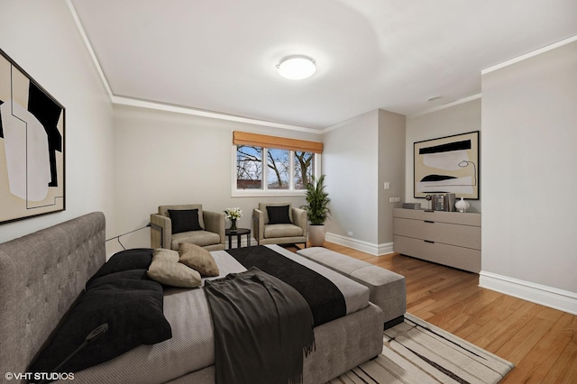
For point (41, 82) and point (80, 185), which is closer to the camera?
point (41, 82)

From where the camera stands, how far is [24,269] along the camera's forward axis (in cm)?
85

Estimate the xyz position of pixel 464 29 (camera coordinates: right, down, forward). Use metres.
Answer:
(1.54, -1.42, 2.06)

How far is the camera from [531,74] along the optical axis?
8.03 feet

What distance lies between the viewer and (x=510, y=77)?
2.59 m

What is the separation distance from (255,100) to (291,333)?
10.9ft

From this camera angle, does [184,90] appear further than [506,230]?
Yes

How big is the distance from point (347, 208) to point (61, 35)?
438 centimetres

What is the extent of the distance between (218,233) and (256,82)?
2202 millimetres

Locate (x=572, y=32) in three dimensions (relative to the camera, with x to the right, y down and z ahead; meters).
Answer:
(2.56, -1.44, 2.12)

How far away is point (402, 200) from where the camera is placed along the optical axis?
14.6 feet

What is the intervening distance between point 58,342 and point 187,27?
2.32 metres

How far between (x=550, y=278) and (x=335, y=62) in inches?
121

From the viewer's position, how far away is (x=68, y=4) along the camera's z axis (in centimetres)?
173

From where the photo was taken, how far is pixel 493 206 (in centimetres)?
271

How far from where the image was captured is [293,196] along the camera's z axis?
17.2ft

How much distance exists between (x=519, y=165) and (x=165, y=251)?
3619mm

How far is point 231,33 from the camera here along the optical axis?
213 centimetres

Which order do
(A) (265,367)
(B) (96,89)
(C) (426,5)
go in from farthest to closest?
(B) (96,89)
(C) (426,5)
(A) (265,367)

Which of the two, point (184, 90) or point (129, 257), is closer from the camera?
point (129, 257)

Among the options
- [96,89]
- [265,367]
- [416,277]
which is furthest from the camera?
[416,277]

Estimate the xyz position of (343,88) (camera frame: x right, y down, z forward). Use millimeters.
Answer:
(774, -1441, 3285)

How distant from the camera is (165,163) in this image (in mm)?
3941
